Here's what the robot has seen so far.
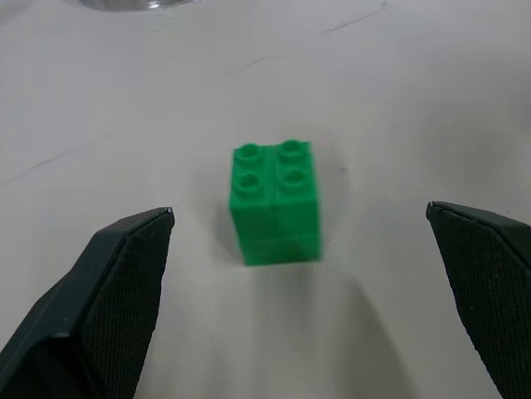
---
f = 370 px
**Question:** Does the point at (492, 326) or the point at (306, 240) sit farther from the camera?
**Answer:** The point at (306, 240).

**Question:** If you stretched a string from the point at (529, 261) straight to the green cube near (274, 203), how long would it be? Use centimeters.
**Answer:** 7.6 centimeters.

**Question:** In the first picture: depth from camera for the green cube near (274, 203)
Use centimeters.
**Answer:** 12.6 centimeters.

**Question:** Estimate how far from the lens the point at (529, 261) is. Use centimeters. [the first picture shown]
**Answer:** 6.4 centimeters.

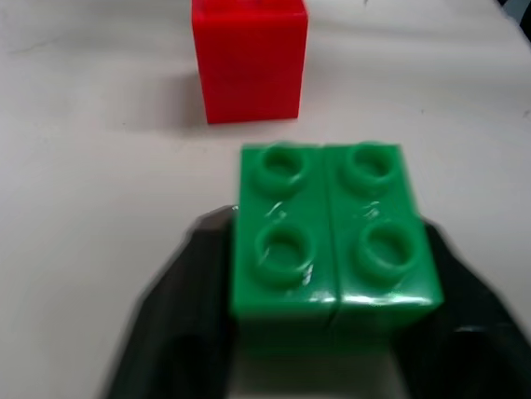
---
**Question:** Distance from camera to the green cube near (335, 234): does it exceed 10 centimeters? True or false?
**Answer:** False.

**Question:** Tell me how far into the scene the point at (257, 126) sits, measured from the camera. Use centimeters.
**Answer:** 12.3 centimeters.

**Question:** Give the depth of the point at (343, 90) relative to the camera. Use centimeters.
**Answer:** 13.3 centimeters.

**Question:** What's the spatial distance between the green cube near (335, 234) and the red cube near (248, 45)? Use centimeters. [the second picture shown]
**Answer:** 6.2 centimeters.

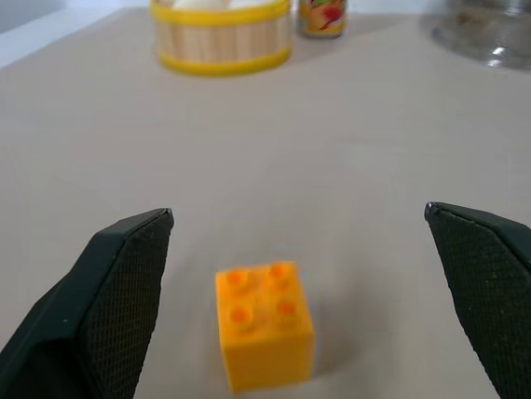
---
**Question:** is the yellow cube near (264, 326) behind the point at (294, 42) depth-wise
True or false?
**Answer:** False.

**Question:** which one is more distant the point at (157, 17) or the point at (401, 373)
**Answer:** The point at (157, 17).

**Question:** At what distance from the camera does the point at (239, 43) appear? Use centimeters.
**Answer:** 38.6 centimeters.

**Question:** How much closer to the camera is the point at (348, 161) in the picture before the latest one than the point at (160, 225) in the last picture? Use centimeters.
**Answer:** 2.3 centimeters.

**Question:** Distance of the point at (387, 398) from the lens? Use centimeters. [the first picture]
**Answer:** 11.1 centimeters.

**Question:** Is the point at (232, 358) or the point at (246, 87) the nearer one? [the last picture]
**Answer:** The point at (232, 358).

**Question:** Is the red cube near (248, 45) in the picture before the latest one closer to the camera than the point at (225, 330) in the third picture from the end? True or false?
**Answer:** True.

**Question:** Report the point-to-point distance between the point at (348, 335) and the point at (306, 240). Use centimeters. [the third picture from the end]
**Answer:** 3.6 centimeters.

